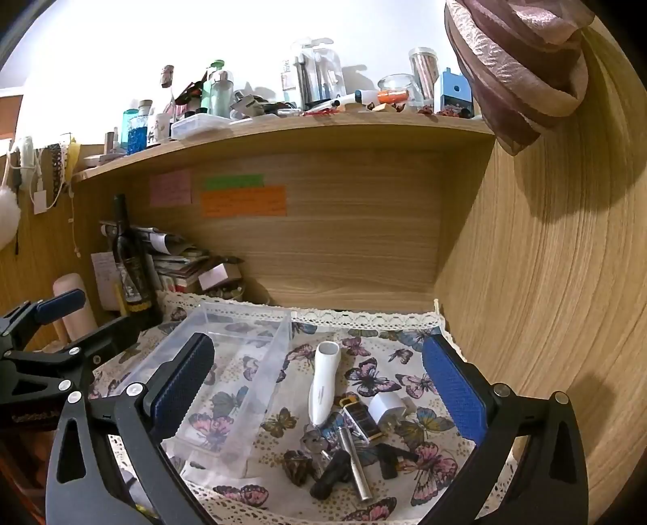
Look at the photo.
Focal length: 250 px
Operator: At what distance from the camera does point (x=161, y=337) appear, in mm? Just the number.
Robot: 401
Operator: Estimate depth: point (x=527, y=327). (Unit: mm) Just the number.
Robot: 168
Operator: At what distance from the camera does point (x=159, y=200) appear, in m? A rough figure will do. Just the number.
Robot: 0.53
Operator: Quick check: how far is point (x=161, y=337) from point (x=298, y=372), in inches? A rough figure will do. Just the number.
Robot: 11
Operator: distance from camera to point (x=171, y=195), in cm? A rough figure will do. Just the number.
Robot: 52
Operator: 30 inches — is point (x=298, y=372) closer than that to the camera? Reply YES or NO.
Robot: YES
